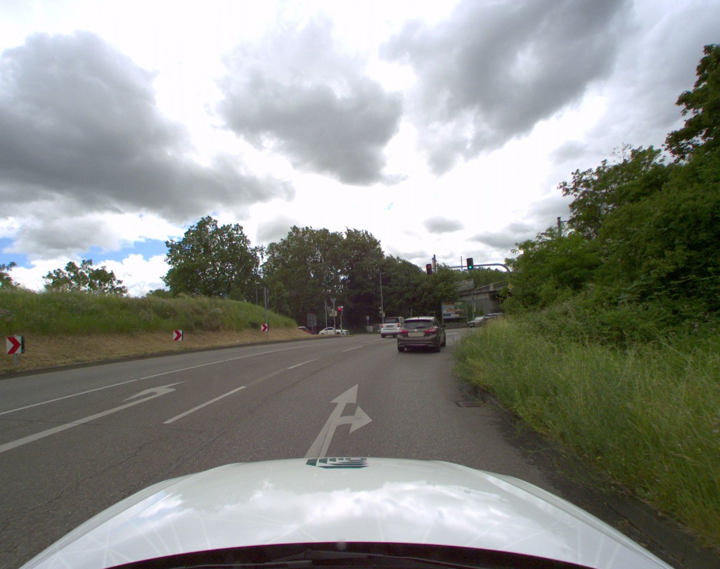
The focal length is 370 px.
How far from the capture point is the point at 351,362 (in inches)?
495

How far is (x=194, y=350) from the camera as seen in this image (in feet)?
55.4

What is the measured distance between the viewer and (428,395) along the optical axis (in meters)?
7.38

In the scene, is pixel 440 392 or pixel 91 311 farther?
pixel 91 311

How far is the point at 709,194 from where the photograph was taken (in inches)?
366

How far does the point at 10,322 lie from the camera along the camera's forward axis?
40.7ft

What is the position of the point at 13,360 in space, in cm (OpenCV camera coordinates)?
(-1134, 241, 1110)

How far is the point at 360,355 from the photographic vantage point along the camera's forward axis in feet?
49.7

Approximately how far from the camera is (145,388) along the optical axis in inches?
304

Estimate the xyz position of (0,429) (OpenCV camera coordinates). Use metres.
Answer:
(-5.06, 2.00, 4.68)

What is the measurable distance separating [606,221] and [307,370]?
33.8 feet

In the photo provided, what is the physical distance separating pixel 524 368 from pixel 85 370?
39.8ft

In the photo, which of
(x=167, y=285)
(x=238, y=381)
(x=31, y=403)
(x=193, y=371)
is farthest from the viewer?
(x=167, y=285)

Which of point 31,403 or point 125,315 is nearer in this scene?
point 31,403

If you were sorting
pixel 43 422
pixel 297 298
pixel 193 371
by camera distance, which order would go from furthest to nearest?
pixel 297 298 > pixel 193 371 > pixel 43 422

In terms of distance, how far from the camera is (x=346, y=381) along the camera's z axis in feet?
28.9

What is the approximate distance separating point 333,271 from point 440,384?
184 feet

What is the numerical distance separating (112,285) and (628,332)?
42333 millimetres

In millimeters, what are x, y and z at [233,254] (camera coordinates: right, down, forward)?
(-18623, -4222, 53035)

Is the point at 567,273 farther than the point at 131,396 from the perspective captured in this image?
Yes

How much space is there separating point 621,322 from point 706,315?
1788mm

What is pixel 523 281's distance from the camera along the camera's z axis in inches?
1009

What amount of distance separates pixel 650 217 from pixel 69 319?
822 inches
